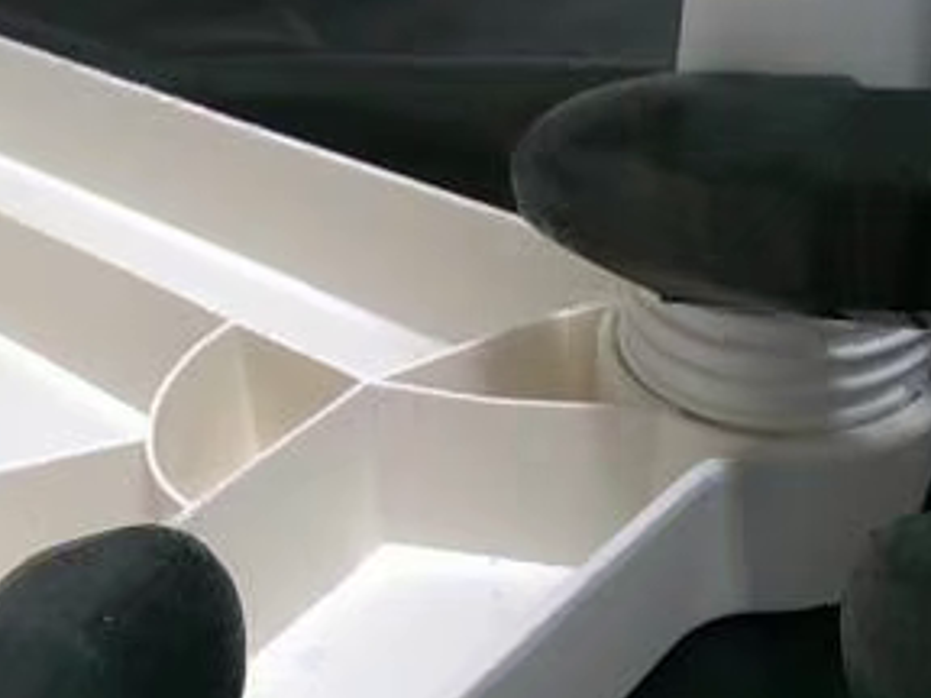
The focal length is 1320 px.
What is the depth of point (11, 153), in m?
0.32
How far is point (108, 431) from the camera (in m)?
0.23
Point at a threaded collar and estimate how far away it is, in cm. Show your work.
Location: (774, 360)
Edge pixels: (614, 349), (924, 392)
Span in the image = √((924 − 614)² + (392 − 349)²) = 313 px
True span ≈ 4.1 cm
Depth = focal length × true span ÷ span in the image = 1320 × 4.1 ÷ 313 = 17.3 cm
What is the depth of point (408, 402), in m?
0.19
